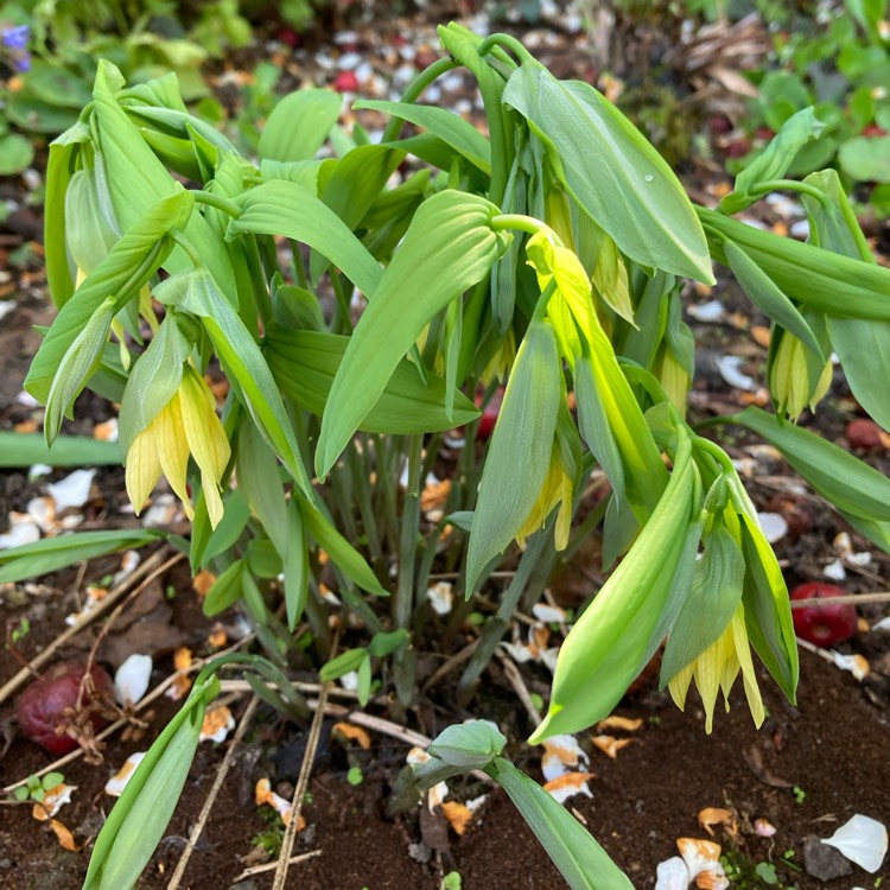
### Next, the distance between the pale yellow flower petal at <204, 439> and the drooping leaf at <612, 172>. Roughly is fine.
13 centimeters.

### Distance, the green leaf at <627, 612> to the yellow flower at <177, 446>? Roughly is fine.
13 centimeters.

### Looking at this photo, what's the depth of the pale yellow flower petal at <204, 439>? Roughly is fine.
36 centimeters.

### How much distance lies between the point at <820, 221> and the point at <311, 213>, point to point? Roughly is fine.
15 centimeters.

